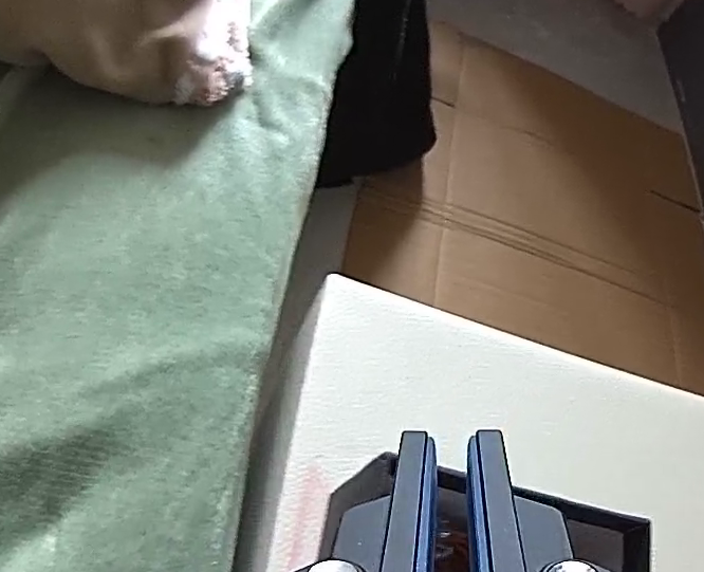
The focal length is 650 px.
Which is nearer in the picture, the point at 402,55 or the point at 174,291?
the point at 174,291

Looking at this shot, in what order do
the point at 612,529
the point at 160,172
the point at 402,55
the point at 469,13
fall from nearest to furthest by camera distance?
the point at 612,529
the point at 160,172
the point at 402,55
the point at 469,13

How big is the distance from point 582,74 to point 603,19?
28.5 centimetres

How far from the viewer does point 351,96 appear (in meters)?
0.673

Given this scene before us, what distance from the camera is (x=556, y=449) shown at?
0.271 meters

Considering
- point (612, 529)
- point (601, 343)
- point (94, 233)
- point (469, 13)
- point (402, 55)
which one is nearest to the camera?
point (612, 529)

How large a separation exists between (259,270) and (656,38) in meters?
1.569

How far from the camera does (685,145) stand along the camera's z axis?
1.260 m

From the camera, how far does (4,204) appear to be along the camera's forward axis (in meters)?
0.246

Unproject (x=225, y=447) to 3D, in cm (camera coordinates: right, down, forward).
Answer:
(-4.9, 6.0, 23.8)

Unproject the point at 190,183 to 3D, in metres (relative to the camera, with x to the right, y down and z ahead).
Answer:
(-0.074, -0.046, 0.287)

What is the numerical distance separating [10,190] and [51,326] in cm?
6.6

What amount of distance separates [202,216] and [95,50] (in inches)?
3.63

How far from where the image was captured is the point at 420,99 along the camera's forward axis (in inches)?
30.95

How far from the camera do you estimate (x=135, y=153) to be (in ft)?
0.923

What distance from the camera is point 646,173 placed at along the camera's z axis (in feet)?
3.775

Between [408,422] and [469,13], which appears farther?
[469,13]

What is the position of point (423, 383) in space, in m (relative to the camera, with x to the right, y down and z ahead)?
(0.029, 0.040, 0.267)

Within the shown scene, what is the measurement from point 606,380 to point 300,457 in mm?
158

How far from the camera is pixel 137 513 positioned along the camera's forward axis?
210mm

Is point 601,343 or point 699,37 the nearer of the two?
point 601,343

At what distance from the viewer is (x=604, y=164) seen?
1117 millimetres

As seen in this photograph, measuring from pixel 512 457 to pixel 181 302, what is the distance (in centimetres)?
15.0
